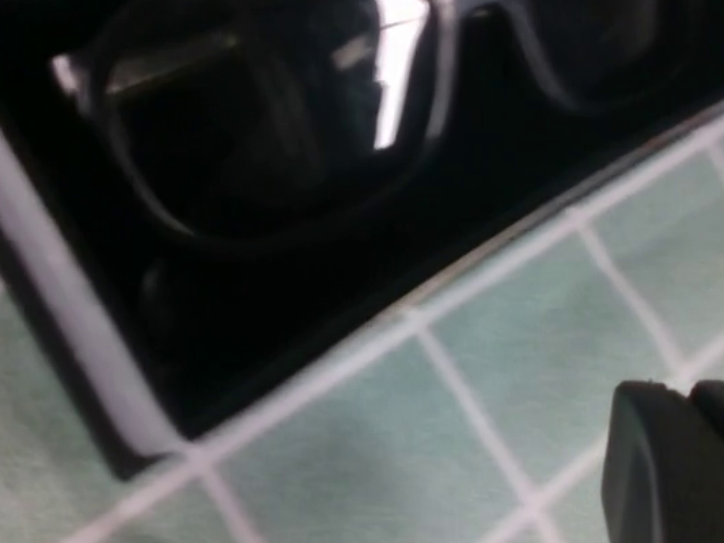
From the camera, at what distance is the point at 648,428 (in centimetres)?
9.4

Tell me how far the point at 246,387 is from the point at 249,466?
2.9 cm

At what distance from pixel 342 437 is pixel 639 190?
3.50 inches

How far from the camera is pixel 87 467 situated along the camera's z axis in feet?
0.400

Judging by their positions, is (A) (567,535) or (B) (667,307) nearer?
(A) (567,535)

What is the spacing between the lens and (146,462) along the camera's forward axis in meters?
0.125

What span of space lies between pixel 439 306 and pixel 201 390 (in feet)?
0.195

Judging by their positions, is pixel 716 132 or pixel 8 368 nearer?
pixel 8 368

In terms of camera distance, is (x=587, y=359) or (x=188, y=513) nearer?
(x=188, y=513)

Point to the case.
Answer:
(22,242)

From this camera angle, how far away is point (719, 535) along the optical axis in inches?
2.79

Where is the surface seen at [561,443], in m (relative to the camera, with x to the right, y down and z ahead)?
(0.038, 0.032, 0.155)

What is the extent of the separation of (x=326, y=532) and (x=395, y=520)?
0.012 m

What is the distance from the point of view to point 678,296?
0.578 feet

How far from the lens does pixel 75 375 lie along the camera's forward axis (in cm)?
12.5

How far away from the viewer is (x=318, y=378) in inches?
5.49

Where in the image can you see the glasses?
(279,113)

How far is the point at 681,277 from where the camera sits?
0.178 m

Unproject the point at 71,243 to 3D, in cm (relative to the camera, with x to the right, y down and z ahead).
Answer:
(-3.6, -0.3, 10.3)
